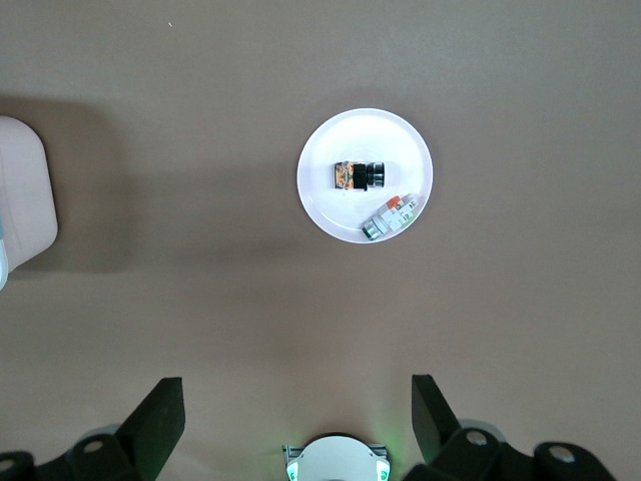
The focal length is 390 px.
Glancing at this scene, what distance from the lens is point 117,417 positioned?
2.315ft

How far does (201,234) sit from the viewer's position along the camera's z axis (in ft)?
1.908

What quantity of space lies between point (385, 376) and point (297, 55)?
1.669 ft

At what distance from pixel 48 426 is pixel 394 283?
2.280 ft

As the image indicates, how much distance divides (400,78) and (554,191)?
0.879ft

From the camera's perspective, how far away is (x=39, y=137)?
1.783 ft

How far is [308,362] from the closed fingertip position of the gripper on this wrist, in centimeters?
50.4

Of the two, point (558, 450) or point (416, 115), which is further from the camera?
point (416, 115)

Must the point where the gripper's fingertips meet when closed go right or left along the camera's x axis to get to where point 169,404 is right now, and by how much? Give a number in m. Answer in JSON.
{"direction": "left", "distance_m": 0.043}

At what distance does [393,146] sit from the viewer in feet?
1.719

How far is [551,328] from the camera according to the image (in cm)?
60.8

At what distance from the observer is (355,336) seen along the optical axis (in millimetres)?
627

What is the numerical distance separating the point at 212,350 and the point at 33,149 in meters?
0.390

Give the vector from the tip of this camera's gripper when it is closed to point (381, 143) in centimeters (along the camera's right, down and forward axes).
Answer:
(9.0, -19.3, 36.0)

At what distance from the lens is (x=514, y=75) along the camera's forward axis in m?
0.493

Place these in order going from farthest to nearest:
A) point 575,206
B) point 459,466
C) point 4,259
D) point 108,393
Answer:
point 108,393 → point 575,206 → point 4,259 → point 459,466

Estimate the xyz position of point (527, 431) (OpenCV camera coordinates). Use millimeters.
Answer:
(360, 333, 676)

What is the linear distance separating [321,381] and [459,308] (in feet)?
0.852

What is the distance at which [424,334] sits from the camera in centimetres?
62.1

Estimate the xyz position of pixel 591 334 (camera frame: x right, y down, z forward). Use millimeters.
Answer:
(426, 146, 608)

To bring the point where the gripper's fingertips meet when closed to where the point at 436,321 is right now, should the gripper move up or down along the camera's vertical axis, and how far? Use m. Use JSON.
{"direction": "down", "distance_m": 0.065}

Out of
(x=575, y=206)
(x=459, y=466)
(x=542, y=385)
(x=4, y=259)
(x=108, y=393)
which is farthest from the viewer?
(x=108, y=393)

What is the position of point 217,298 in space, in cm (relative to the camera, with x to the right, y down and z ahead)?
(-16.7, 8.9, 61.5)

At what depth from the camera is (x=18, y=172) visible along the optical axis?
1.582 ft

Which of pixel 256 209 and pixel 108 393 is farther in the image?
pixel 108 393

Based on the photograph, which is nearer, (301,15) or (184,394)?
(301,15)

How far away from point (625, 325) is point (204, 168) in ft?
2.246
